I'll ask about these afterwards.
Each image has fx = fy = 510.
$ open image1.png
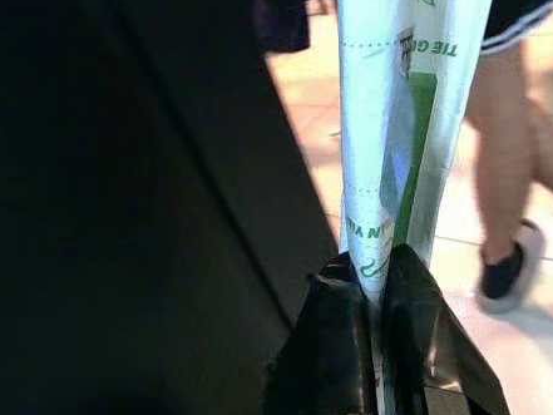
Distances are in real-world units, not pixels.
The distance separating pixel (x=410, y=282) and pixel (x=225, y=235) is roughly 0.56 m.
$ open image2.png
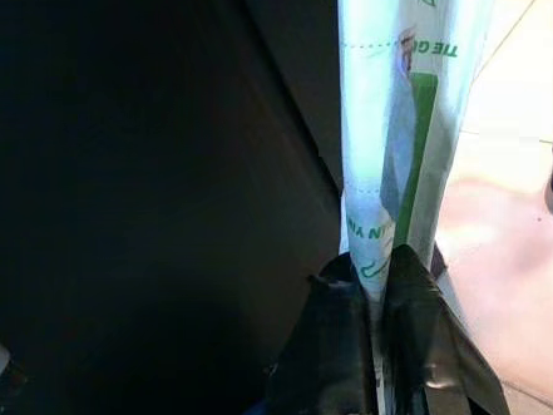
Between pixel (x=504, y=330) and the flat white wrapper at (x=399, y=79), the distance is 0.85 m.
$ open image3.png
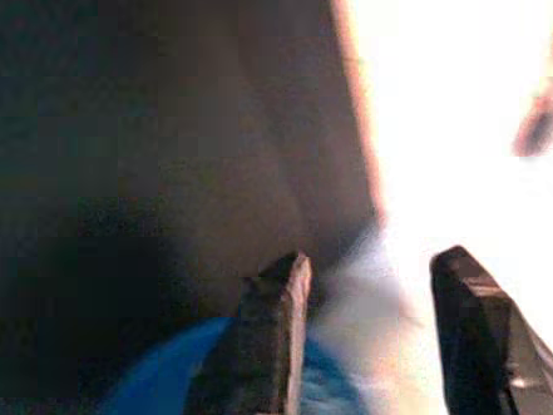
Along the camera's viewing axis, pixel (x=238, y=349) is 0.08 m out.
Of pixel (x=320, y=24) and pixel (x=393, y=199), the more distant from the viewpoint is pixel (x=393, y=199).
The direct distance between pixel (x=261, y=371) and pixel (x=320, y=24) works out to 0.56 m.
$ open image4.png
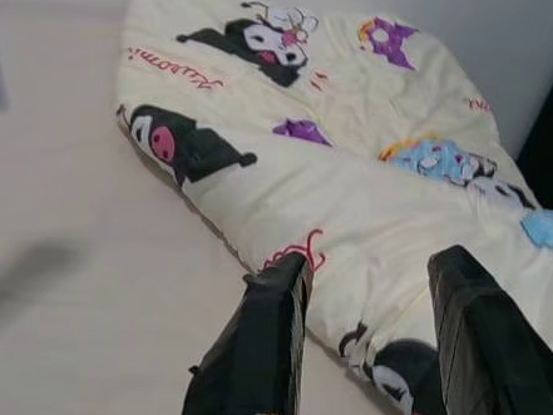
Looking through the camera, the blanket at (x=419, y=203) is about 0.50 m away.
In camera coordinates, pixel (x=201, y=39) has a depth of 0.85 m.
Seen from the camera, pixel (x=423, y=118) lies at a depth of 0.79 m.
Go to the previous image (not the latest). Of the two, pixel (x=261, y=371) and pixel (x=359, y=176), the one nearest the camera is pixel (x=261, y=371).
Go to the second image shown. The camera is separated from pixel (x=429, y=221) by 0.10 m.
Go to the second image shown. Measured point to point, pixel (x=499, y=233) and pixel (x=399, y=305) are 0.94 m apart.
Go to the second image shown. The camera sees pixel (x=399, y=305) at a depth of 0.08 m.
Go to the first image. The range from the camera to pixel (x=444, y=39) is 0.09 m.
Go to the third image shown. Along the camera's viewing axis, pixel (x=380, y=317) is 0.81 m out.
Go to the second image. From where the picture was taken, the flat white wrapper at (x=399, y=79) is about 0.06 m away.
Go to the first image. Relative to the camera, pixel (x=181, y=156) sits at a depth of 0.56 m.
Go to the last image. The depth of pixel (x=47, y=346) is 0.45 m.
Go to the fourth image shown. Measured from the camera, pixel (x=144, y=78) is 0.75 m away.
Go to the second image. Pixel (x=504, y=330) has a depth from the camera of 0.81 m.
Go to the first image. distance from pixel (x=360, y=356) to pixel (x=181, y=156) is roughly 0.51 m
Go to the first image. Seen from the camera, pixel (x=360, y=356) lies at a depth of 0.07 m.
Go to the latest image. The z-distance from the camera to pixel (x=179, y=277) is 0.53 m.
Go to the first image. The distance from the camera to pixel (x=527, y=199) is 0.83 m.
